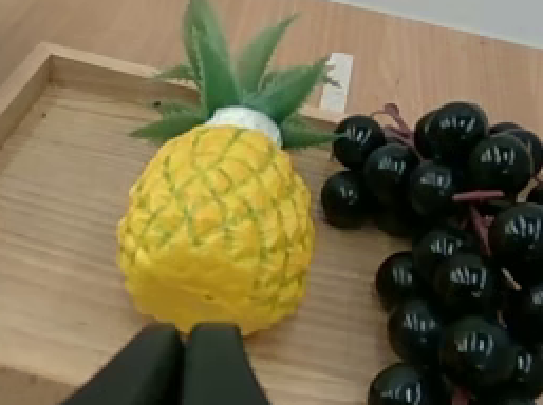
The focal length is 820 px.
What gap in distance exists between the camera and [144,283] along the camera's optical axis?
23.6 cm

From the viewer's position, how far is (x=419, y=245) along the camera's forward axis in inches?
10.71

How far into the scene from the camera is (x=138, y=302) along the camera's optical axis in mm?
246

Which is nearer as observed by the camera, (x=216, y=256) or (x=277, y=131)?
(x=216, y=256)

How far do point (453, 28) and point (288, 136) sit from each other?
22.2 cm

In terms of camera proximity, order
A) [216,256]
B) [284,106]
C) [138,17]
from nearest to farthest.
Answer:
[216,256] < [284,106] < [138,17]

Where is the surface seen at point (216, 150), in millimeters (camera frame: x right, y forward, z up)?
(-16, 246, 16)

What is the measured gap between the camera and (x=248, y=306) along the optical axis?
0.237 meters

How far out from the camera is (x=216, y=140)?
251 millimetres

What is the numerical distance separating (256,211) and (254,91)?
0.068 metres

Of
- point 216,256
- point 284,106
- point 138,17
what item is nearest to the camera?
point 216,256

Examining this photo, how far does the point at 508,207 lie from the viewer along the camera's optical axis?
0.838 feet

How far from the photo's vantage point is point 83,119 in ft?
1.112

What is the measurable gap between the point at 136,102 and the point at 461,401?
19.1cm

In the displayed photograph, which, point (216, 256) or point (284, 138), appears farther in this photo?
point (284, 138)

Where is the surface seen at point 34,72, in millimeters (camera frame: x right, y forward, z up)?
(-97, 332, 53)

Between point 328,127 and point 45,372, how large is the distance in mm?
160

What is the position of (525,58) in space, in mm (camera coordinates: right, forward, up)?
(145, 460, 83)

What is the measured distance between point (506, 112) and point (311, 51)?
0.343 ft

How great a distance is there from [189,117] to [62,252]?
0.063 meters

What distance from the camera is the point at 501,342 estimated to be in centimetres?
22.4

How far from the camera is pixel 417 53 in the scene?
1.450 ft

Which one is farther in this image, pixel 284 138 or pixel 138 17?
pixel 138 17
